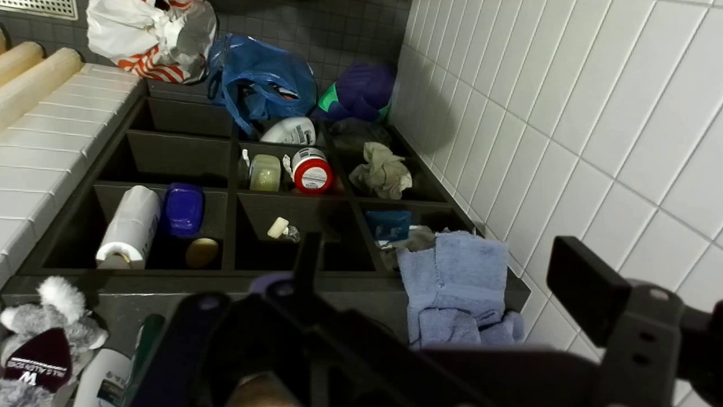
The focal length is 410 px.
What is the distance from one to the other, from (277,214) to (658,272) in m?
0.652

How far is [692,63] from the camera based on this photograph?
1.599ft

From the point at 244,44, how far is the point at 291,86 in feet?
0.796

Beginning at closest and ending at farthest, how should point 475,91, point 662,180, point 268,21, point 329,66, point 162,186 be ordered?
point 662,180 < point 162,186 < point 475,91 < point 268,21 < point 329,66

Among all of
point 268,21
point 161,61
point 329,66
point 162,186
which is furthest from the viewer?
point 329,66

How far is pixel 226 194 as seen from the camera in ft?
2.724

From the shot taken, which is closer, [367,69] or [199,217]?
[199,217]

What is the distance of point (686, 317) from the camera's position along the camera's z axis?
11.0cm

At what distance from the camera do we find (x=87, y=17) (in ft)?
3.584

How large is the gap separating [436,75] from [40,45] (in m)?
1.071

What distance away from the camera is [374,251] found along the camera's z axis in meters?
0.746

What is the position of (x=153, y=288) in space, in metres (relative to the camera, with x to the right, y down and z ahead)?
(-0.282, 0.115, 0.561)

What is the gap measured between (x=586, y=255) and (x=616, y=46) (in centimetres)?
58.0

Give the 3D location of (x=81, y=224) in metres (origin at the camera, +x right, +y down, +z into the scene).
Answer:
(-0.469, 0.034, 0.694)

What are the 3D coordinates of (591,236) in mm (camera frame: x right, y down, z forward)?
(338, 49, 612)

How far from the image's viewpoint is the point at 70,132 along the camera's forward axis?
830 millimetres

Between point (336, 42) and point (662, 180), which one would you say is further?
point (336, 42)

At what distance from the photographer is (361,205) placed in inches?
35.48

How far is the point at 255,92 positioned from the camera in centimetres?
114.4

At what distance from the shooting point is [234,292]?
586 millimetres

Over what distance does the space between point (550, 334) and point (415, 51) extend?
897mm

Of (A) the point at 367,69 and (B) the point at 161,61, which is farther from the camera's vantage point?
(A) the point at 367,69

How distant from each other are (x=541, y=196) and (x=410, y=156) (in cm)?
52.6
